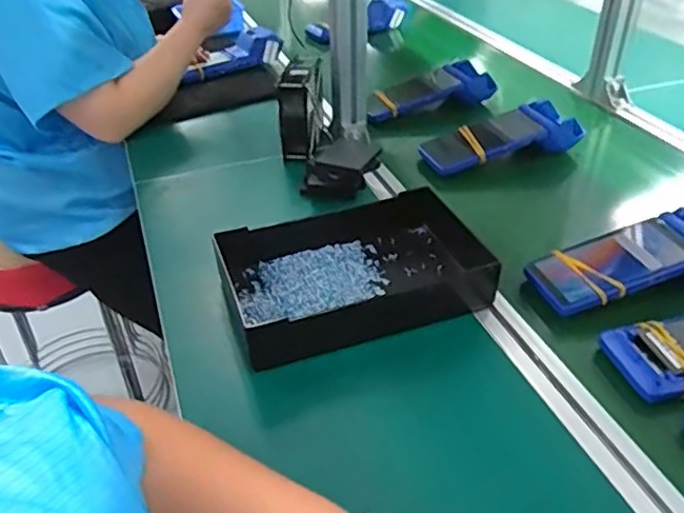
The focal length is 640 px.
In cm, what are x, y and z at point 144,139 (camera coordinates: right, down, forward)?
(-30.7, -18.2, 99.0)

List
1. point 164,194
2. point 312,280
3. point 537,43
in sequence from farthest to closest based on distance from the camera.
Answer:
point 537,43 → point 164,194 → point 312,280

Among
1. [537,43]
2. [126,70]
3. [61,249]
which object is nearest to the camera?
[126,70]

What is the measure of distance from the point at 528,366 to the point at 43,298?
0.90m

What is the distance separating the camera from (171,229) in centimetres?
80.7

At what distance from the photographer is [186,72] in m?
1.10

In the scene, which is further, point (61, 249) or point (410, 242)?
point (61, 249)

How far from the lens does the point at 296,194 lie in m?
0.85

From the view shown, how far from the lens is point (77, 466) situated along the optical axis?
298 millimetres

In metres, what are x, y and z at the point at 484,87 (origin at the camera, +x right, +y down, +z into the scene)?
(0.234, -0.276, 1.062)

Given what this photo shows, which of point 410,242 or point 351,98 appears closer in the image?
point 410,242

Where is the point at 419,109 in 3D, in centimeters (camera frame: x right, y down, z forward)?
(12.5, -23.8, 104.3)

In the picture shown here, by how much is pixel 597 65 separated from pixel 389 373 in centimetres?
72.0

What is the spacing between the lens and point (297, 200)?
0.84m

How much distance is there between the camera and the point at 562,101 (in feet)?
3.56

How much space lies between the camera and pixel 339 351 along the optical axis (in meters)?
0.61

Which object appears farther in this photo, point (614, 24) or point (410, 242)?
point (614, 24)

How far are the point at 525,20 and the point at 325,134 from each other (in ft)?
3.85

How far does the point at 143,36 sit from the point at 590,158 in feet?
2.62

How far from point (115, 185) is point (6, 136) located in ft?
0.57

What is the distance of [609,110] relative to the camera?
1036mm

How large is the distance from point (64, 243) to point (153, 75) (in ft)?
1.03

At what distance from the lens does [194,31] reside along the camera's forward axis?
102.5 cm
